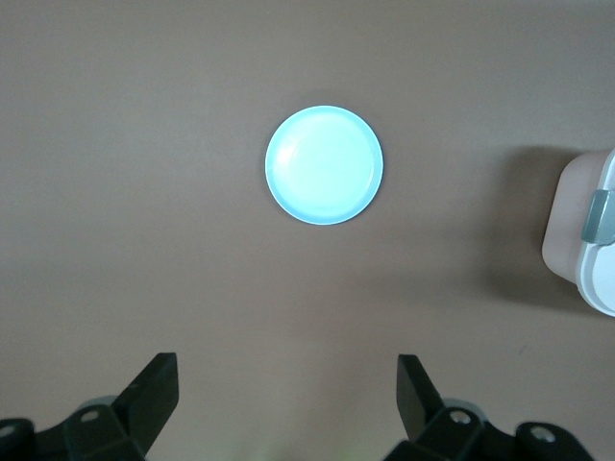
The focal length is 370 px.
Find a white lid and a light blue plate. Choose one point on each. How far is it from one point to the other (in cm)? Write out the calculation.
White lid: pixel (597, 258), depth ≈ 45.1 cm
Light blue plate: pixel (323, 158), depth ≈ 59.8 cm
Gap across the image ≈ 36.3 cm
Depth gap = 59.8 − 45.1 = 14.7 cm
Distance = √(gap across the image² + depth gap²) = √(36.3² + 14.7²) = 39.2 cm
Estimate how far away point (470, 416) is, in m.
0.105
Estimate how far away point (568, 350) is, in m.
0.625
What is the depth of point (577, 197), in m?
0.511
